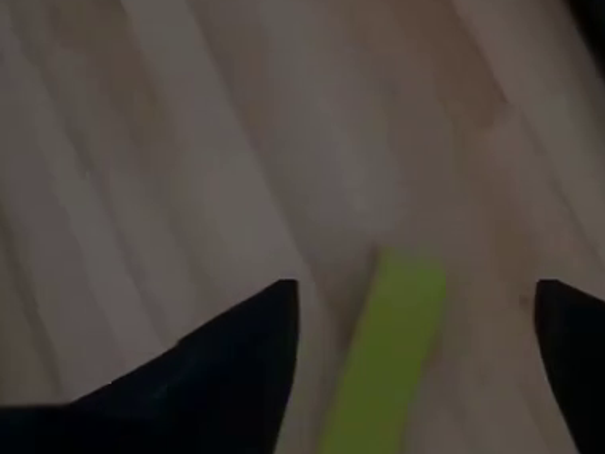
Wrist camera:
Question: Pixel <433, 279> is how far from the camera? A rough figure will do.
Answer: Roughly 17 centimeters.

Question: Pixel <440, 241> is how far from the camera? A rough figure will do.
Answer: Roughly 18 centimeters.

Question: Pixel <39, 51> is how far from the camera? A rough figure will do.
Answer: Roughly 20 centimeters.

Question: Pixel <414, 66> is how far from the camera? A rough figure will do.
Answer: Roughly 19 centimeters.

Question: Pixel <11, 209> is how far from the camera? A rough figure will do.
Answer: Roughly 20 centimeters.

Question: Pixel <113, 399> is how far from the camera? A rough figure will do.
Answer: Roughly 6 centimeters.

